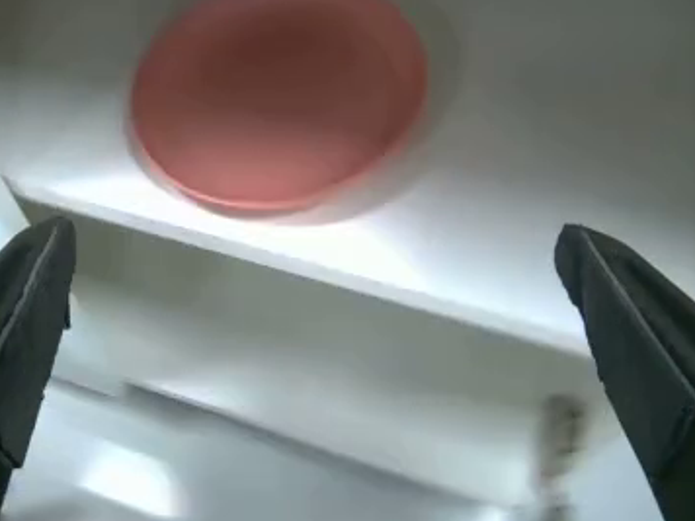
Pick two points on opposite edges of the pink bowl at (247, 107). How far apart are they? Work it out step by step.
Real size ≈ 16.9 cm
Edge pixels: (152, 164), (402, 18)
Apparent size = √((402 − 152)² + (164 − 18)²) = 290 px
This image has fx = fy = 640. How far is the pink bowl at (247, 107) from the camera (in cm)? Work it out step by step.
Depth = focal length × real size / apparent size = 640 × 16.9 / 290 = 37.3 cm
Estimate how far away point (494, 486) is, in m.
0.544
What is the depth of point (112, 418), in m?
0.731
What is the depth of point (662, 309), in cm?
10.1
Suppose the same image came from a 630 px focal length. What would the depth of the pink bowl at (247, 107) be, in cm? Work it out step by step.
Depth = focal length × real size / apparent size = 630 × 16.9 / 290 = 36.7 cm
